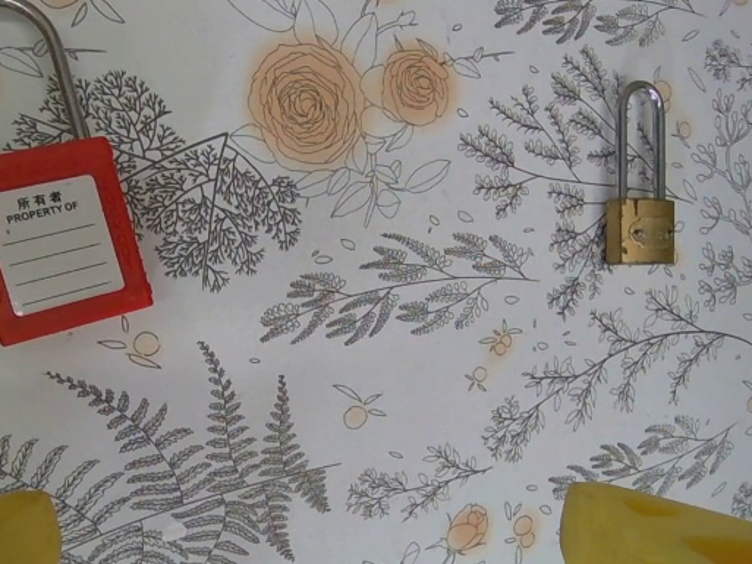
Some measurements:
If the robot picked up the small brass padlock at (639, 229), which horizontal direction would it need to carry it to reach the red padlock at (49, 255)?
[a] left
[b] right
[a] left
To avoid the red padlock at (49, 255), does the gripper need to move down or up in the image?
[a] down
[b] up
[a] down
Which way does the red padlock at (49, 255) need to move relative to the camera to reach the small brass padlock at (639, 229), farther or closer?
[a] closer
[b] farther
[b] farther
